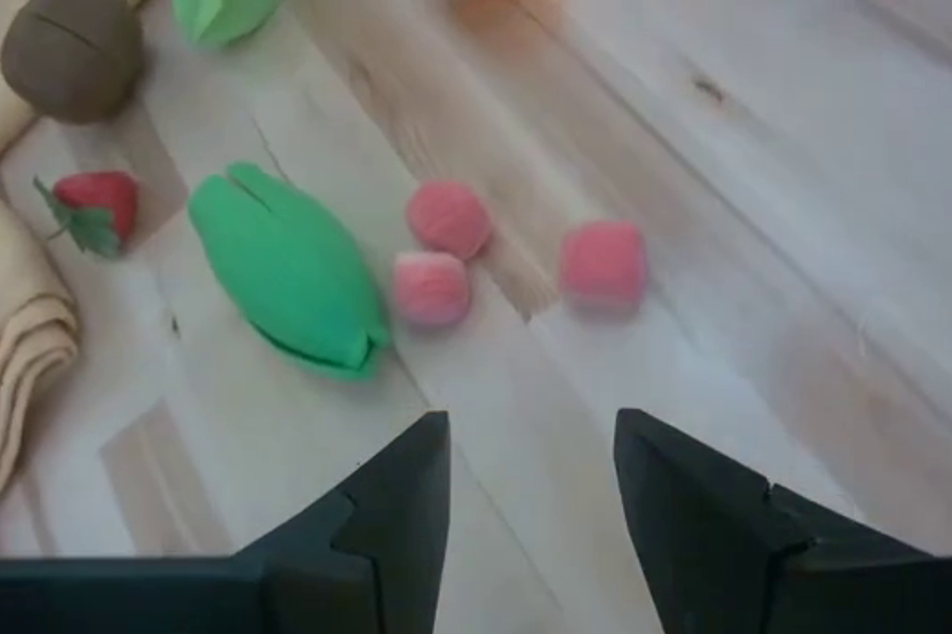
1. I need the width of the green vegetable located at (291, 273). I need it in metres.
The physical width of the green vegetable located at (291, 273) comes out to 0.044 metres.
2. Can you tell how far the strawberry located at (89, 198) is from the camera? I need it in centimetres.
The strawberry located at (89, 198) lies at roughly 25.4 centimetres from the camera.
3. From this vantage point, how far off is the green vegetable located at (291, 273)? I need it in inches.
The z-distance from the camera to the green vegetable located at (291, 273) is 7.7 inches.
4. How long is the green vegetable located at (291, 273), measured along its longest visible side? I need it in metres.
Tip to tip, the green vegetable located at (291, 273) measures about 0.088 metres.
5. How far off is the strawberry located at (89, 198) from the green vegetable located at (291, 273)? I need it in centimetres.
Between the green vegetable located at (291, 273) and the strawberry located at (89, 198), the distance is 12.7 centimetres.
